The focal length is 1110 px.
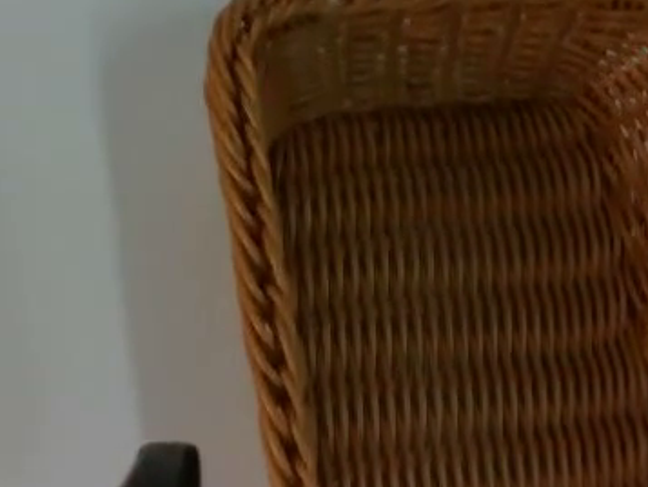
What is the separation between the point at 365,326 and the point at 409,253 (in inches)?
1.22

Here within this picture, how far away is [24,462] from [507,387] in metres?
0.16

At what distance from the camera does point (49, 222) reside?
0.37 meters

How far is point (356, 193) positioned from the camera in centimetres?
39.2

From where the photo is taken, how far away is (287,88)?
373mm

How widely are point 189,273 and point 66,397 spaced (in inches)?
2.33

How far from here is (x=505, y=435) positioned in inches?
14.95

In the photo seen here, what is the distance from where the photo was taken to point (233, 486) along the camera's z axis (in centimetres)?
36.2

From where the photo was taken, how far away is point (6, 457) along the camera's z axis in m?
0.34

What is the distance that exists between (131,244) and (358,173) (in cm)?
8.3

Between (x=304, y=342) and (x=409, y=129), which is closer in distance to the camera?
(x=304, y=342)

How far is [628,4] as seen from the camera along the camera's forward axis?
1.288ft

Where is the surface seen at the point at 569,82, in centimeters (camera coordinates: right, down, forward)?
(9.0, -5.9, 41.8)

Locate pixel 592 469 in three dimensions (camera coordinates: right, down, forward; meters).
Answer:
(0.089, 0.075, 0.384)

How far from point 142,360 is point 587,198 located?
0.17 metres

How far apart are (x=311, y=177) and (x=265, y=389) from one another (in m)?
0.10

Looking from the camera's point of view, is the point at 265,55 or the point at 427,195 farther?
the point at 427,195

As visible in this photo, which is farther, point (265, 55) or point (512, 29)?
point (512, 29)

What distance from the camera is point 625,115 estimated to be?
418 mm

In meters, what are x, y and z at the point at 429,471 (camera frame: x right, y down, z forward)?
(0.034, 0.073, 0.366)

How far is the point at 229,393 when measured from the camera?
37.1 centimetres
